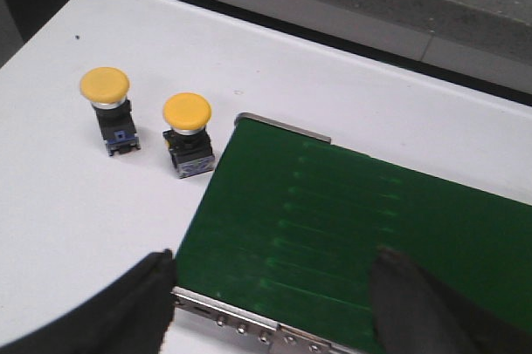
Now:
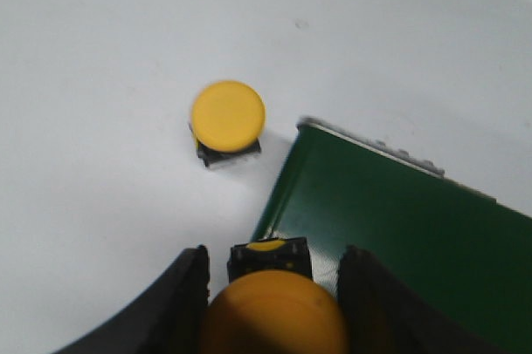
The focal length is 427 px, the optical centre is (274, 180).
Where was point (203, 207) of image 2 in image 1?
[173, 202]
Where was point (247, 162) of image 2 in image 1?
[206, 172]
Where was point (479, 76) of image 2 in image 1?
[365, 117]
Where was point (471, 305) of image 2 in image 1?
[361, 212]
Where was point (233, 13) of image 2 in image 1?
[195, 90]
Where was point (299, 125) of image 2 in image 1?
[236, 121]
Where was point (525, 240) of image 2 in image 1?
[392, 174]
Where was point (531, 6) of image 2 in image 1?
[394, 79]
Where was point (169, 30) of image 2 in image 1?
[151, 100]
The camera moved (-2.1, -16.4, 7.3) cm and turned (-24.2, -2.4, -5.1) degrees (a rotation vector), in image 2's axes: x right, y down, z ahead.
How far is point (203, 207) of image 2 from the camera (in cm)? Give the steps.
In image 1: (173, 202)
Lens distortion: small
With the camera's turn undone = (173, 202) rotated by (24.2, 2.4, 5.1) degrees = (192, 6)
Parallax in y = 6 - 207 = -201 px
Pixels from centre = 6 - 180 = -174 px
Depth = (focal length * move down - pixels from centre * move ahead) / parallax = (427 * (-16.4) - (-174) * 7.3) / (-201) = (-7002.8 - (-1270.2)) / (-201) = -5732.6 / (-201) = 28.5 cm
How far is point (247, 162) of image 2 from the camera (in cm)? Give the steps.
In image 1: (206, 172)
Lens distortion: small
With the camera's turn undone = (206, 172) rotated by (24.2, 2.4, 5.1) degrees = (228, -27)
Parallax in y = -27 - 162 = -189 px
Pixels from centre = -27 - 180 = -207 px
Depth = (focal length * move down - pixels from centre * move ahead) / parallax = (427 * (-16.4) - (-207) * 7.3) / (-189) = (-7002.8 - (-1511.1)) / (-189) = -5491.7 / (-189) = 29.1 cm
